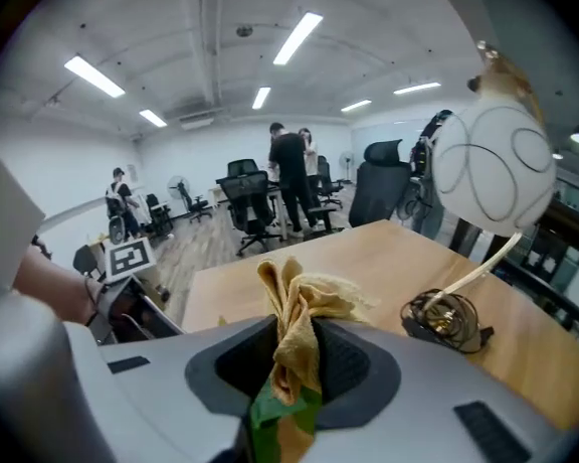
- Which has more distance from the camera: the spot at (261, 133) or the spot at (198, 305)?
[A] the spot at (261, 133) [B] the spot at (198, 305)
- A
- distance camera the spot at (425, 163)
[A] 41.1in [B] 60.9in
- A
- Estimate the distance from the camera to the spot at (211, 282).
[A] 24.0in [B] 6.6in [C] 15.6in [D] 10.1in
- C
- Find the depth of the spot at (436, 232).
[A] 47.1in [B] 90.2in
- A
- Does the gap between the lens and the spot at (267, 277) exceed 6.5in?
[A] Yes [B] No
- B
